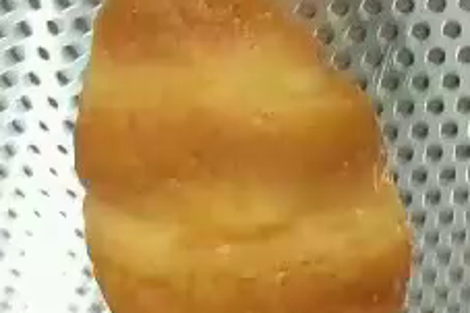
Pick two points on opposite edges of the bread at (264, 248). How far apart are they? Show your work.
Real size ≈ 4.7 cm
Endpoints: (102, 295), (402, 209)
Size in the image = √((402 - 102)² + (295 - 209)²) = 312 px
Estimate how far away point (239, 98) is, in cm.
10.1
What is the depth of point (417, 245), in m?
0.212
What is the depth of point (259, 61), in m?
0.103
